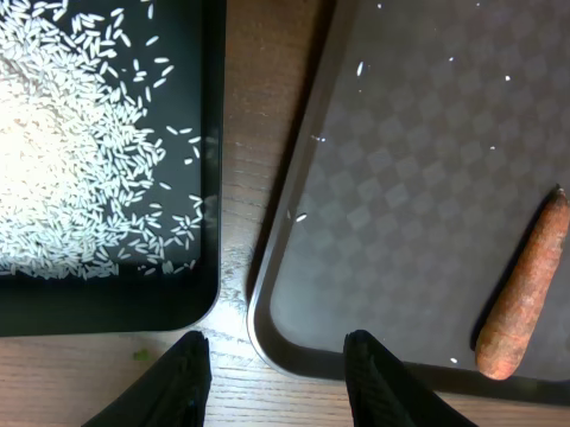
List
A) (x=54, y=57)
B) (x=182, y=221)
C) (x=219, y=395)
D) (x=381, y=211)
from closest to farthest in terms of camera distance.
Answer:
(x=54, y=57), (x=182, y=221), (x=381, y=211), (x=219, y=395)

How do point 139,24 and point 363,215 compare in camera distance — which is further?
point 363,215

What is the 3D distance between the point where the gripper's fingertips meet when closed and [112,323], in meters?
0.121

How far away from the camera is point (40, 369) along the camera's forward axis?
0.226 m

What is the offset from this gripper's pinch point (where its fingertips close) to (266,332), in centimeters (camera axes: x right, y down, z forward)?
(-0.8, 4.1, 14.6)

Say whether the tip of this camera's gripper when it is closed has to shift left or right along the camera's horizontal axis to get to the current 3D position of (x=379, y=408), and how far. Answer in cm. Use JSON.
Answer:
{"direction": "right", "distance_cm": 2.1}

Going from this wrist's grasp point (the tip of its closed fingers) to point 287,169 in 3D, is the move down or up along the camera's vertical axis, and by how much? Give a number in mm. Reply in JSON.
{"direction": "up", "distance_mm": 58}

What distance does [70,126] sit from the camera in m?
0.184

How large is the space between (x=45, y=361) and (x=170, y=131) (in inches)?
6.25

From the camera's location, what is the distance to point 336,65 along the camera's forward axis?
19.9cm

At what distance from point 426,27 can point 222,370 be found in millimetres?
235

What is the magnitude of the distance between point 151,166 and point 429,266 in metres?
0.180

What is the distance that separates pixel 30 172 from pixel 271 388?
0.646ft

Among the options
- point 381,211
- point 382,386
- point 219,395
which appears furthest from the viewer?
point 219,395

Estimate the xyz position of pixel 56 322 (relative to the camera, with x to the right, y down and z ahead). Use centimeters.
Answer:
(-11.0, 5.2, 18.1)

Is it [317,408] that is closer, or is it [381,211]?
[381,211]

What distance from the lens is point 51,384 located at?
23.0 cm

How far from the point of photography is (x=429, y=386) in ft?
0.885

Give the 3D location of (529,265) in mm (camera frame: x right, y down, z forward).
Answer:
(154, 33, 246)

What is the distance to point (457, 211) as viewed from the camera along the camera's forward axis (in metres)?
0.241

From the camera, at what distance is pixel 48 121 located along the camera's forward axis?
0.181 m

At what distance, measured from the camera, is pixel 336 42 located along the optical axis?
0.642 feet

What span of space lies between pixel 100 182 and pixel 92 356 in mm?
111

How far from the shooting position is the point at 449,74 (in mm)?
212

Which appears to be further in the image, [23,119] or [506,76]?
[506,76]

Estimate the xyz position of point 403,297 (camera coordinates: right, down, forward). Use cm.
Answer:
(7.7, 5.5, 25.4)

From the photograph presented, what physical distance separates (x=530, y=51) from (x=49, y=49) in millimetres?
249
